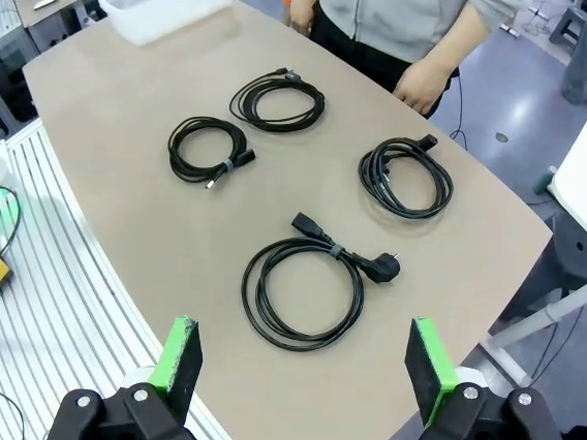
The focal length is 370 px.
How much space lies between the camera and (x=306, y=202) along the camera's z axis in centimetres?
56.9

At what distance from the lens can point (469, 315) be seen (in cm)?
48.0

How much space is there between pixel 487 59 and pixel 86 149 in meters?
2.691

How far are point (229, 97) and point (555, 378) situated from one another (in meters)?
1.577

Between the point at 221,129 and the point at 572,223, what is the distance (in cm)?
124.0

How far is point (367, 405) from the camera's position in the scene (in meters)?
0.422

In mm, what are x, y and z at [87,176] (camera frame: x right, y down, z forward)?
(-366, -81, 595)

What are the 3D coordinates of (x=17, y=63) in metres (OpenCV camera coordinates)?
(-1.980, -1.149, 1.995)

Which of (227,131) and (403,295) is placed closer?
(403,295)

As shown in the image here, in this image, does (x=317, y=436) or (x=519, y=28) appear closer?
(x=317, y=436)

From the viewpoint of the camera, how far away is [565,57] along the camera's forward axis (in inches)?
98.69

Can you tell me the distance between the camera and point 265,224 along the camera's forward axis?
0.549 m

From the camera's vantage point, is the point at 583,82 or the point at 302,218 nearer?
the point at 302,218

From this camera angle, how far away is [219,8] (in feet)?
2.841

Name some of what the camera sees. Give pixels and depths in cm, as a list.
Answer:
- largest coil (307,285): 50.2 cm

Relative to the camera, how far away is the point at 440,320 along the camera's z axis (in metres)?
0.477

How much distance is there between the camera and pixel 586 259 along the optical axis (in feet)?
3.384

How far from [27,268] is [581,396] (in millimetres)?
1978
